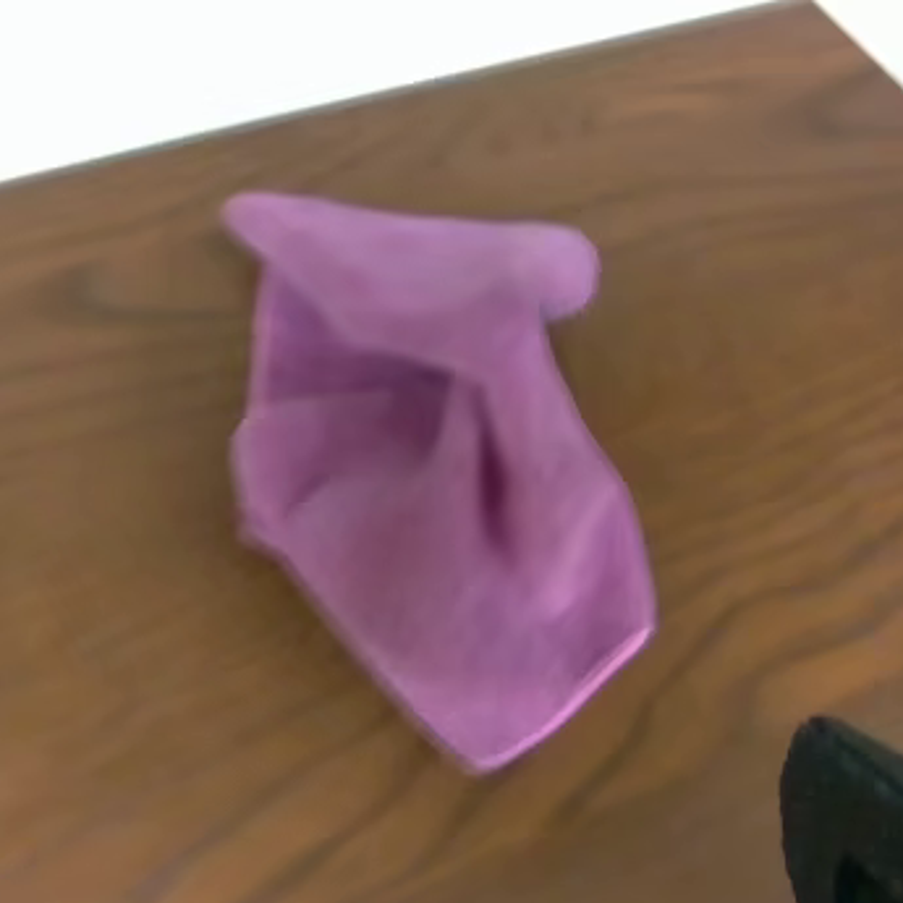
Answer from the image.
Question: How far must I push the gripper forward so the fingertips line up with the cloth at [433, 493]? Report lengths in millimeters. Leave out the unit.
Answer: 192

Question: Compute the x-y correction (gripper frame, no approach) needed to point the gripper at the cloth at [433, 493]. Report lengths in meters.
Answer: right 0.023 / down 0.059

